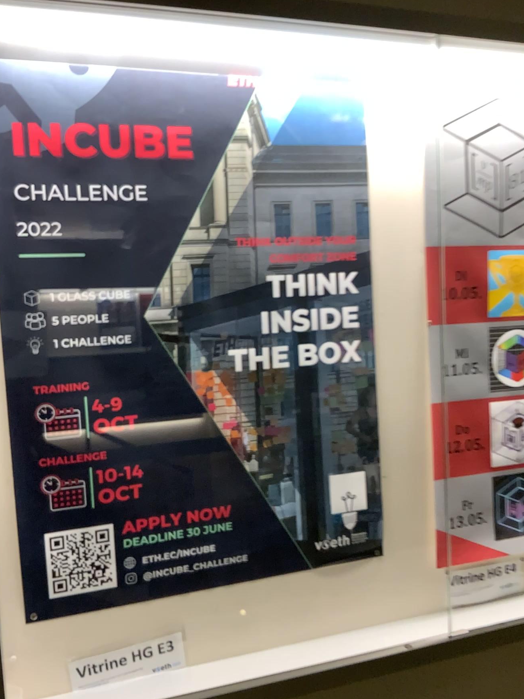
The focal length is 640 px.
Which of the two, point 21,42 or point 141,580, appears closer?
point 21,42

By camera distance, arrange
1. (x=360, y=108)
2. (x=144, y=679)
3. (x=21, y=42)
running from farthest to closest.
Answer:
1. (x=360, y=108)
2. (x=144, y=679)
3. (x=21, y=42)

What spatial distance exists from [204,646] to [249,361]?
0.66 metres

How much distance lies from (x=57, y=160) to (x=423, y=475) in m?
1.13

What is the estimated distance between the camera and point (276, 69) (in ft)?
4.68

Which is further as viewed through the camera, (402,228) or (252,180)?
(402,228)

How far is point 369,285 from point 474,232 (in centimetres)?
33

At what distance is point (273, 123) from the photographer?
1449 mm

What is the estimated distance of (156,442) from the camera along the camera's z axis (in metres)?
1.41

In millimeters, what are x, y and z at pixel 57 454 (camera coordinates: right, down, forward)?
(-426, 218, 1338)

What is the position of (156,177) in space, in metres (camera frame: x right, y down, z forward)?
(-0.22, -0.37, 1.37)

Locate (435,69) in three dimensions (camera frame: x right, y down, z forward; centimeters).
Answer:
(39, -63, 146)

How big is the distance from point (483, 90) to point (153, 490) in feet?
3.95

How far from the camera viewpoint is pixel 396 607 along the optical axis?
1.63 metres

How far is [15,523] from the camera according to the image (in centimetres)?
132

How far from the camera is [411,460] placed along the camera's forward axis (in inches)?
63.7

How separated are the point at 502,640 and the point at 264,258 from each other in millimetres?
1213

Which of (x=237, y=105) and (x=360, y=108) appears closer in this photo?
(x=237, y=105)

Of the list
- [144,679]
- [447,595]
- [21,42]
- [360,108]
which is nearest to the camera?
[21,42]

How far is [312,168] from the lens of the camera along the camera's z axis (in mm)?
1488

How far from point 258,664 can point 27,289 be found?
956 mm

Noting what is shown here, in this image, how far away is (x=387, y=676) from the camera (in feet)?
5.47

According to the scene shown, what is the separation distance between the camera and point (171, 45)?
50.4 inches
